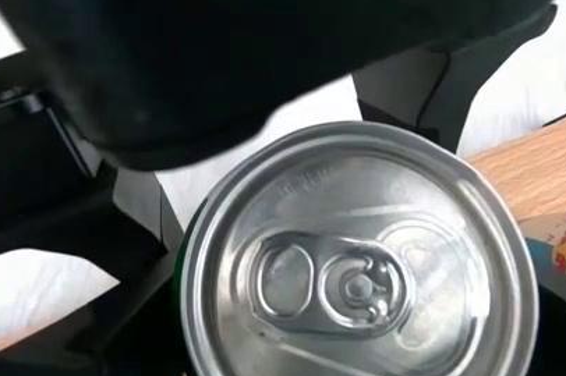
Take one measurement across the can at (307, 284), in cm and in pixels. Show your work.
Real size ≈ 6.1 cm
Edges: (180, 284), (534, 284)
Size in pixels = 534 - 180 = 354 px
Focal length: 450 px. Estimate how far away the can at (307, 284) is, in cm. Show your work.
Depth = focal length × real size / size in pixels = 450 × 6.1 / 354 = 7.8 cm
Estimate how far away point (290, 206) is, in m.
0.082
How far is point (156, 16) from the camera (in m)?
0.036
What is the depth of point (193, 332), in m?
0.074
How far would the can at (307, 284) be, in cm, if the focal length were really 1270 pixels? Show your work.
Depth = focal length × real size / size in pixels = 1270 × 6.1 / 354 = 21.9 cm
